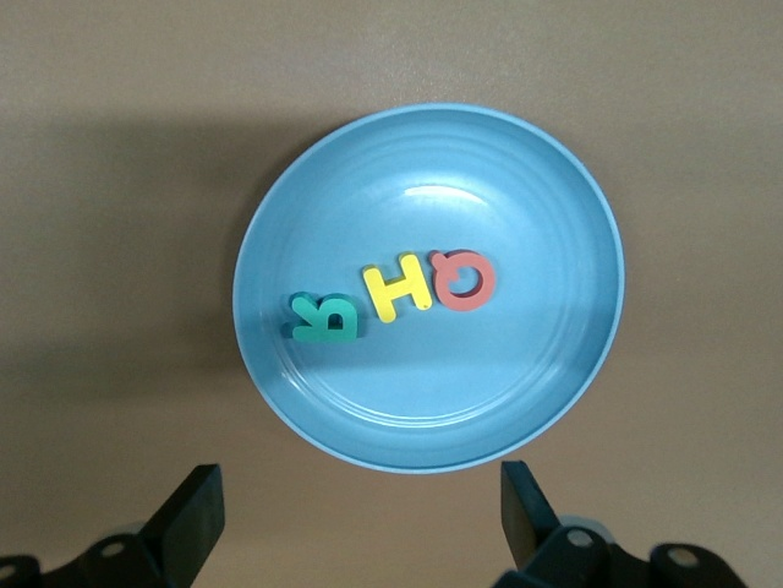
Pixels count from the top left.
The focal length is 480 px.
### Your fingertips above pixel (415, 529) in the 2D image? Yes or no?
yes

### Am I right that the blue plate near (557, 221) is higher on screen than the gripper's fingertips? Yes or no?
yes

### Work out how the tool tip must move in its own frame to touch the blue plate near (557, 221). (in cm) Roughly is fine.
right by 10 cm / up by 9 cm / forward by 9 cm

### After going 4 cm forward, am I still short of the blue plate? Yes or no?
yes

